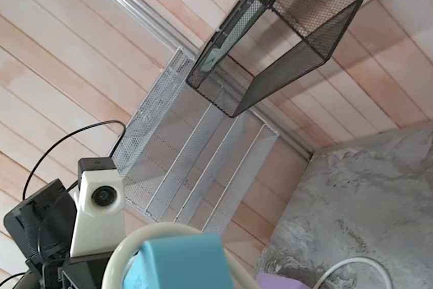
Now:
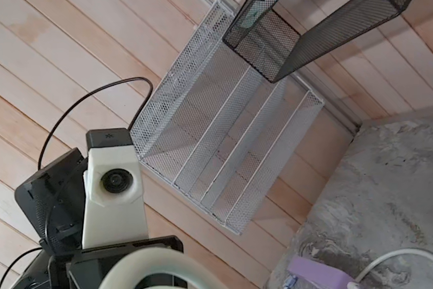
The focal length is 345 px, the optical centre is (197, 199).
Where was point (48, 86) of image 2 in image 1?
[24, 125]
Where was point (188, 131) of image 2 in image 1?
[157, 163]
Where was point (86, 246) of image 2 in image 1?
[75, 253]
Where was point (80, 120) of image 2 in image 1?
[58, 157]
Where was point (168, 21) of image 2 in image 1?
[136, 65]
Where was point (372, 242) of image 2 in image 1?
[325, 255]
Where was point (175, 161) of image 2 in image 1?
[146, 191]
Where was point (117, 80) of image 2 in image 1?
[94, 123]
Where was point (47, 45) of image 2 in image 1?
[22, 88]
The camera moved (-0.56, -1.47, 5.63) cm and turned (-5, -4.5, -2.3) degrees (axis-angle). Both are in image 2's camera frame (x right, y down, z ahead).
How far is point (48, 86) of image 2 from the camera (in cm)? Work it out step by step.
Same point in image 1: (24, 125)
Lens distortion: small, but non-square pixels can throw off triangulation
Depth: about 75.0 cm
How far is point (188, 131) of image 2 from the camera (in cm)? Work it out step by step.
Same point in image 1: (157, 163)
Lens distortion: small, but non-square pixels can throw off triangulation
Depth: about 71.9 cm
